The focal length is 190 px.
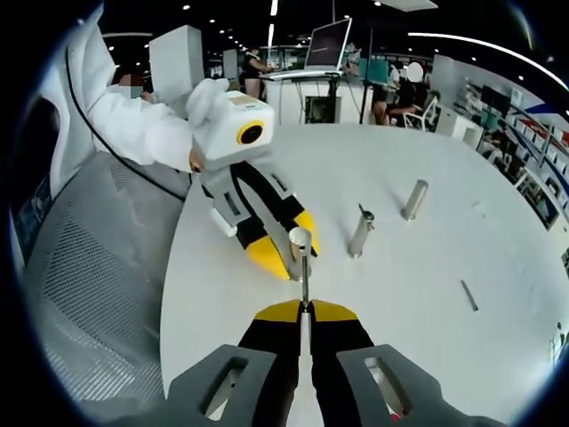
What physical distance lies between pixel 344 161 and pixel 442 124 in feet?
10.98

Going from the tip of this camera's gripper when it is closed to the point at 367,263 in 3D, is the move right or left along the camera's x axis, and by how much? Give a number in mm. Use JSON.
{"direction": "right", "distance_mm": 81}

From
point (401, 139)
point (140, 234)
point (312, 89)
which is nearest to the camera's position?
point (140, 234)

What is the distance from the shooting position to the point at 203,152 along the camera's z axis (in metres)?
0.15

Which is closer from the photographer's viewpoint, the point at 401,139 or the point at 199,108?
the point at 199,108

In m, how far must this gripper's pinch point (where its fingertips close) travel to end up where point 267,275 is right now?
0.08

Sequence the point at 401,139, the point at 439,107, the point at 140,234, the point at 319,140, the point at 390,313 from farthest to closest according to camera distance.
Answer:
1. the point at 439,107
2. the point at 401,139
3. the point at 319,140
4. the point at 140,234
5. the point at 390,313

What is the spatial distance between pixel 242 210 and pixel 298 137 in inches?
14.46

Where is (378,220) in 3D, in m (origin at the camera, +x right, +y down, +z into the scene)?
(0.120, 0.004, 0.257)

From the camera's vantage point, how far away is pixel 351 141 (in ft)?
1.49

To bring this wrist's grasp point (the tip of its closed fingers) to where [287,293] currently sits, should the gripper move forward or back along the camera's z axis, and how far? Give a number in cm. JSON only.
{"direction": "forward", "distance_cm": 5.9}

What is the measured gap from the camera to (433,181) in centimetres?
34.1

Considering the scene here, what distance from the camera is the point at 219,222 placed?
163mm

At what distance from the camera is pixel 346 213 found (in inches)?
10.46

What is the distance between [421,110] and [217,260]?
2435mm

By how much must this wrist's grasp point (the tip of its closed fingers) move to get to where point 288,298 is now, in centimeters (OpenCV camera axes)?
(-1.2, 2.1, 5.4)

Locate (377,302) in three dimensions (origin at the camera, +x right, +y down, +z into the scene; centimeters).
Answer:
(8.6, 9.1, 17.2)

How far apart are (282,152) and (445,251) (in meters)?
0.37

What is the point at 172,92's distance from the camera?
2.74 m

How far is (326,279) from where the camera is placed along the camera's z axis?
19.5 centimetres

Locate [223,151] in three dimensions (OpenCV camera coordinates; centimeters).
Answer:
(-6.4, -5.8, 15.0)

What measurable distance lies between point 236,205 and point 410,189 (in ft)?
1.03

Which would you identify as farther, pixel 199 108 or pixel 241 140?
pixel 241 140

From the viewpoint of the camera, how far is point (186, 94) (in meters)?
2.94

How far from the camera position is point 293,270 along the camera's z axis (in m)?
0.18

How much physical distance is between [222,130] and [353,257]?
0.19 meters

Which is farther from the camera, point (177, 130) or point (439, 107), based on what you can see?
point (439, 107)
